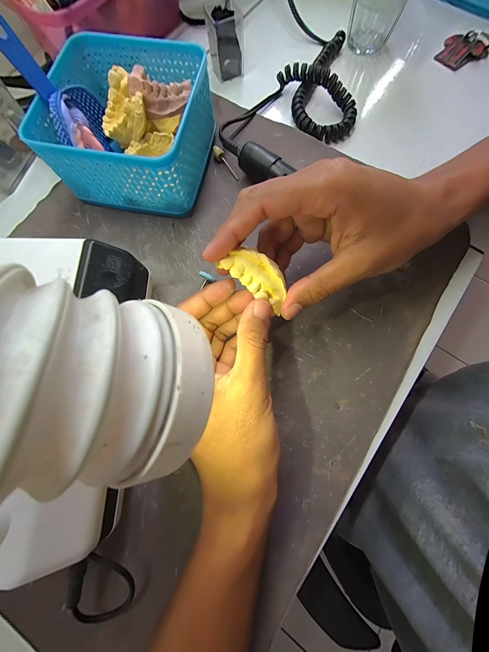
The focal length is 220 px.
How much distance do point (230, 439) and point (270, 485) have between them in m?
0.033

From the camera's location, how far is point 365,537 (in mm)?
264

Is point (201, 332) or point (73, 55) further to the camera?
point (73, 55)

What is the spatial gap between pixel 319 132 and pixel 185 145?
0.500 ft

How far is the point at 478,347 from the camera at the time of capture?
3.737 ft

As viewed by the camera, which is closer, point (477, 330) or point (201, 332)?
point (201, 332)

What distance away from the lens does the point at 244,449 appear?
4.52 inches

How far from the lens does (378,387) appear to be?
18.6 centimetres

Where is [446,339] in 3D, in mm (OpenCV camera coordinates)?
(1098, 76, 1210)

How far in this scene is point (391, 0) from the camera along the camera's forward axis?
0.810 ft

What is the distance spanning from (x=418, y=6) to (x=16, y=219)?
0.571 metres

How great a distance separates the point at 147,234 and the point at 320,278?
0.181m

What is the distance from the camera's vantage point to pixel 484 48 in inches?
10.40

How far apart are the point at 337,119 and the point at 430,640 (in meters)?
0.461

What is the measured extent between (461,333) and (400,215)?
1.486 metres

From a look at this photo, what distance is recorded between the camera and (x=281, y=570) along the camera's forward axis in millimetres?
160

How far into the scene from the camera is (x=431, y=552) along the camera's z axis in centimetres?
17.1

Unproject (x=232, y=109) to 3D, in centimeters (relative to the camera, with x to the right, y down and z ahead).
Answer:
(-1.4, -25.6, 26.3)

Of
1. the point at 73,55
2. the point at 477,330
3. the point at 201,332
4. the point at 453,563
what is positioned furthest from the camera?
the point at 477,330

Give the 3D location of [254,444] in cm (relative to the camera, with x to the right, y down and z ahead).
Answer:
(0.5, 6.2, 11.6)

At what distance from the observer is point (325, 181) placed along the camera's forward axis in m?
0.114

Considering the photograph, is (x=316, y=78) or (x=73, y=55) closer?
(x=73, y=55)

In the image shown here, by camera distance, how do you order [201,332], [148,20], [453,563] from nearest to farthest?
[201,332], [453,563], [148,20]
